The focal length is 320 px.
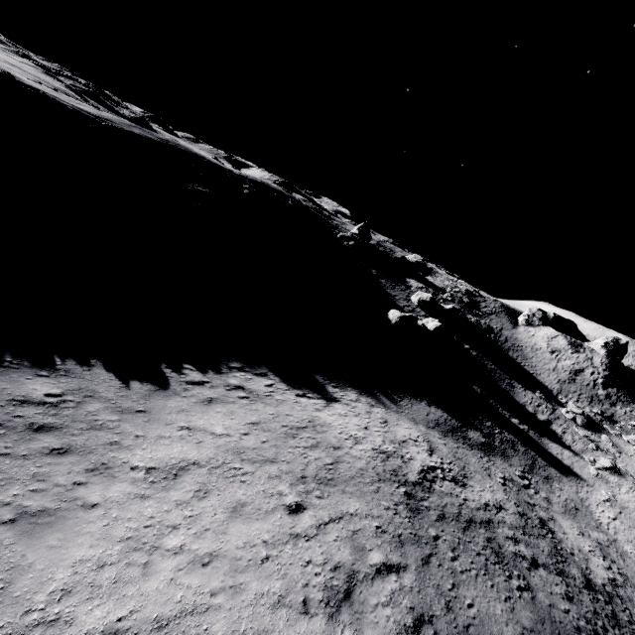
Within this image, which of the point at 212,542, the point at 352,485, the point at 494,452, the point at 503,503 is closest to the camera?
the point at 212,542

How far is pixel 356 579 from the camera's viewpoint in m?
9.48

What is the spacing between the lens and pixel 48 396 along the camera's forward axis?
1028 centimetres

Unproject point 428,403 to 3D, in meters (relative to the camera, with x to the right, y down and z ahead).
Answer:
(9.06, 7.03, 26.00)

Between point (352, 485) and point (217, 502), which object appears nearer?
point (217, 502)

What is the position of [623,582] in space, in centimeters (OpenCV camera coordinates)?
(1671, 1449, 1733)

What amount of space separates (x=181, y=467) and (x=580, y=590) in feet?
61.5

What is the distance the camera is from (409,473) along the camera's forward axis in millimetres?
15828

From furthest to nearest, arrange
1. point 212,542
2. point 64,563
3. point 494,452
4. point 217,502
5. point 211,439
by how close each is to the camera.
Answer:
point 494,452 → point 211,439 → point 217,502 → point 212,542 → point 64,563

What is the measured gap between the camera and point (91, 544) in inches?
295

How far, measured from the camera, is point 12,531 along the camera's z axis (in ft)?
23.1

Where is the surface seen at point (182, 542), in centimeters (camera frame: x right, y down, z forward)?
(-355, 589, 832)

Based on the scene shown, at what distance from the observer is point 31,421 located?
9.34m

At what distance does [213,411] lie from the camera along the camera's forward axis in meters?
13.4

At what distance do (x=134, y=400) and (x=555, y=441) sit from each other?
34.6 m

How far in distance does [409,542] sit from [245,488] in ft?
21.1

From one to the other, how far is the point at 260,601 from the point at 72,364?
1020 cm

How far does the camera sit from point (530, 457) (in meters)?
26.0

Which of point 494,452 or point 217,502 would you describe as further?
point 494,452

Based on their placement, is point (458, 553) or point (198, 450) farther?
point (458, 553)

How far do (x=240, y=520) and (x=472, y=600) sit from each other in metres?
8.48

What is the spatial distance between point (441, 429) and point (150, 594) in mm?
20914

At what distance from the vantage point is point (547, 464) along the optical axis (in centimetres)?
2625
